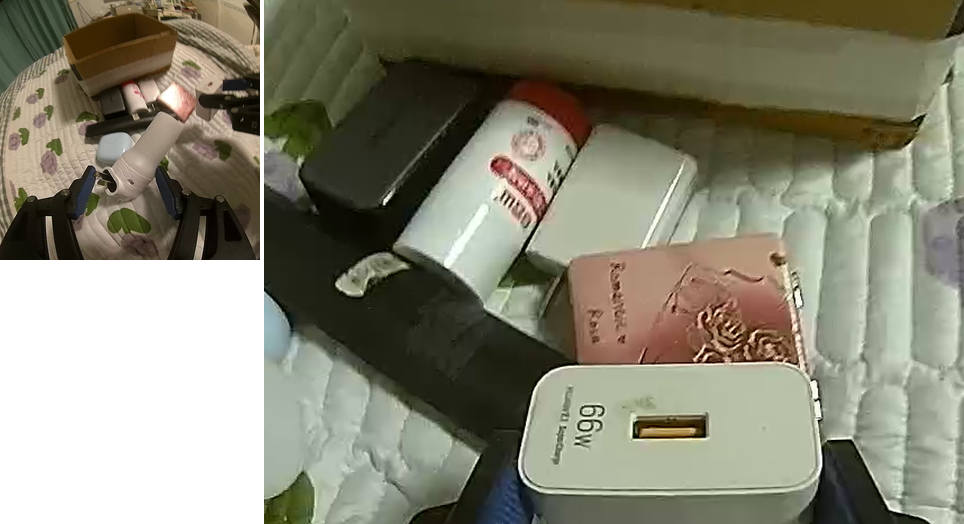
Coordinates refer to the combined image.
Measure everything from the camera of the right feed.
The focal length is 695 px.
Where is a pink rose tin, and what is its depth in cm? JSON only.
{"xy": [686, 304], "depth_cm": 19.8}
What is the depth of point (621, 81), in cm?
22.3
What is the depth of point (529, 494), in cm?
10.4
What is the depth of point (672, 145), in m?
0.24
